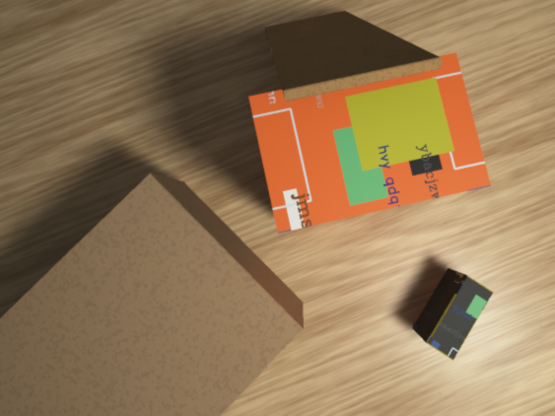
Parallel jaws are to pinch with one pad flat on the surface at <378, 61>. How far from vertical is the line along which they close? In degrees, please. 55
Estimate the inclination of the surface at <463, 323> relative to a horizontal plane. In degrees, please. 0
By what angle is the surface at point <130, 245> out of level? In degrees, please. 0
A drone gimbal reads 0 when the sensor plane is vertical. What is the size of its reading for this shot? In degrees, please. 87
